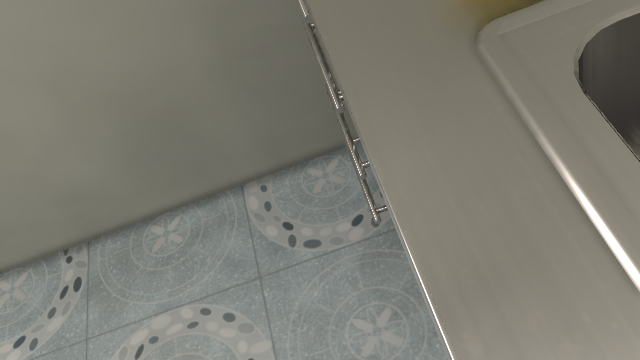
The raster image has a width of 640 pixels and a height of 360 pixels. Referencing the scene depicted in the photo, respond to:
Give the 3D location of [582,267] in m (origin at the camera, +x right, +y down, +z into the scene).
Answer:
(0.125, 0.042, 0.275)

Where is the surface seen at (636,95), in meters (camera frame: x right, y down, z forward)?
(0.226, -0.060, 0.414)

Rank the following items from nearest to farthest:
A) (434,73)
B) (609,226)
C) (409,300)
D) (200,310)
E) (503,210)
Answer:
(609,226) < (503,210) < (434,73) < (409,300) < (200,310)

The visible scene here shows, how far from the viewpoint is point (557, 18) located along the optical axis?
371 millimetres

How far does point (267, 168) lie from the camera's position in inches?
60.72

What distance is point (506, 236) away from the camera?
0.294 m

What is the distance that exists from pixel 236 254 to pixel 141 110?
41.6cm

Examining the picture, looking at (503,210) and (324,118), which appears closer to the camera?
(503,210)

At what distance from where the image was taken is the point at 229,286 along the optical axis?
1.389 metres

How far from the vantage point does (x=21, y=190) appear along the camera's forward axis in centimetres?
139.2

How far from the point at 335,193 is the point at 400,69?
109.1cm

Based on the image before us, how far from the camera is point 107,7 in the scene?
109.7 centimetres

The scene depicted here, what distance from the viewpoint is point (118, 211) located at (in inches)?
60.21

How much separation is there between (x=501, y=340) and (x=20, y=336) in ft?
4.909

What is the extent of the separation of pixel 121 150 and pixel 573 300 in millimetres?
1258

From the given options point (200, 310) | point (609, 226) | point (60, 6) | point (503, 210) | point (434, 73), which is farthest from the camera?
point (200, 310)

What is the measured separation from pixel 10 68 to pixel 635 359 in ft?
3.949

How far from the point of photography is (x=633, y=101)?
1.371 ft

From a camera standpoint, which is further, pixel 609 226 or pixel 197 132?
pixel 197 132

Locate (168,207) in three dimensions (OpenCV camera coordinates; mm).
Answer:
(-409, 74, 1565)

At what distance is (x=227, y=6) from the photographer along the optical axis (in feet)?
3.790

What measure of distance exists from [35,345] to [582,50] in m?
1.467

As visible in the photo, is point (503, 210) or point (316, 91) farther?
point (316, 91)
